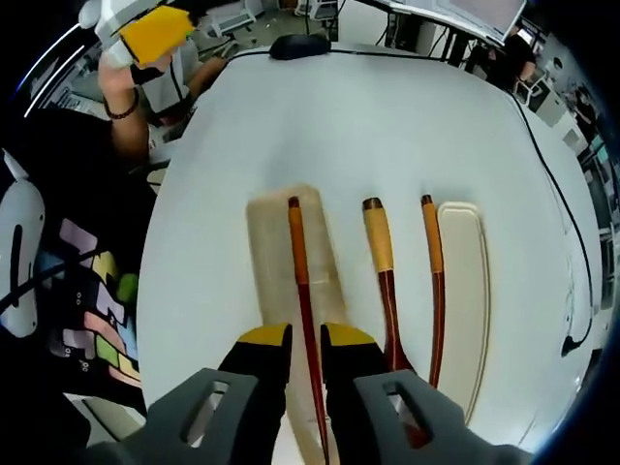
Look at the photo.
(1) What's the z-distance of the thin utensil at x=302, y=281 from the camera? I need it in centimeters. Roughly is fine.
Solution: Somewhere near 14 cm.
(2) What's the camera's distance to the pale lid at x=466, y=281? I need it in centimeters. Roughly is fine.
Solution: I'd estimate 13 cm.
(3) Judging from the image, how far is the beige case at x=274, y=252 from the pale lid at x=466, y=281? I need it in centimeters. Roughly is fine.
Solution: approx 16 cm
